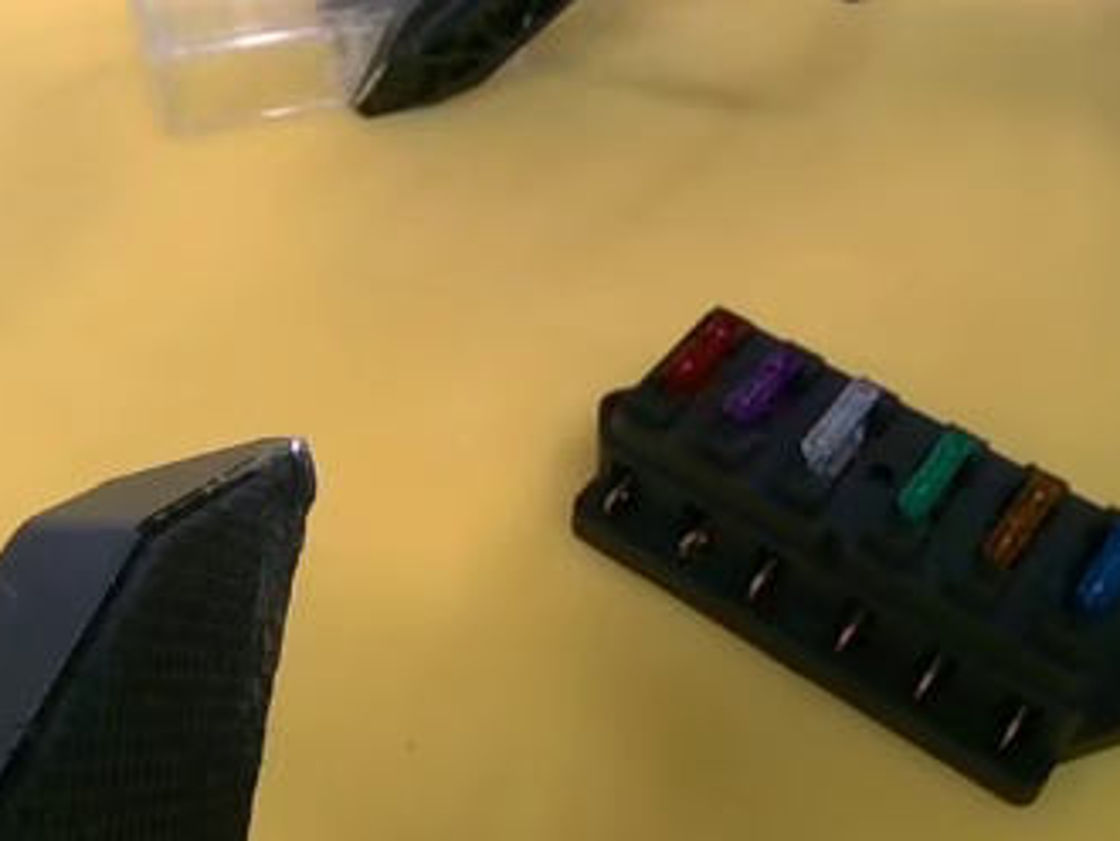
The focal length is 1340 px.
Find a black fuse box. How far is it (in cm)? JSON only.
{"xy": [924, 574], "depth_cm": 21.4}
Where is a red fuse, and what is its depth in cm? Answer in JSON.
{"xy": [721, 330], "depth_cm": 24.9}
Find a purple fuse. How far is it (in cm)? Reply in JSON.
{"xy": [782, 371], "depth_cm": 24.1}
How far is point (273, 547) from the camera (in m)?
0.10
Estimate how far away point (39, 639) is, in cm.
6.6
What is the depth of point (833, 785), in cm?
22.2
